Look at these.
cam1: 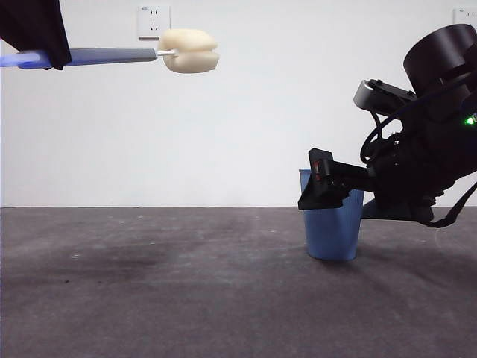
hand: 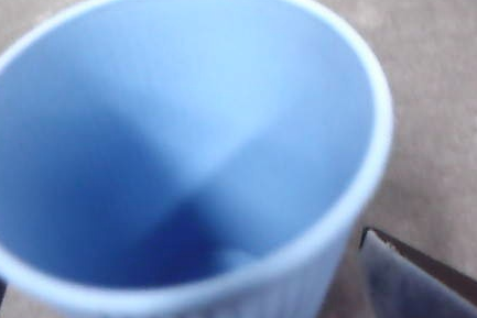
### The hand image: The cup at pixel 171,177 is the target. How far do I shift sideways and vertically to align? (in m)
0.006 to the left, then 0.004 up

